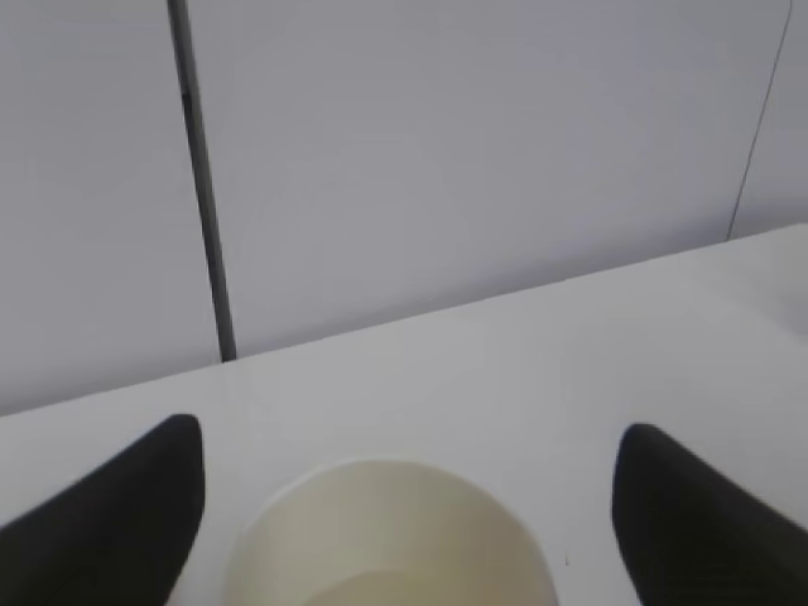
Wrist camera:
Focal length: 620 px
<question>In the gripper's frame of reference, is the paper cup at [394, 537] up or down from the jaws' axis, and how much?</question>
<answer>Shift 5.3 cm down.</answer>
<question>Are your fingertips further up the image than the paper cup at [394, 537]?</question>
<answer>Yes.</answer>
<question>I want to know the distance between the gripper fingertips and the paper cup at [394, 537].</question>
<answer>Looks like 6.3 cm.</answer>
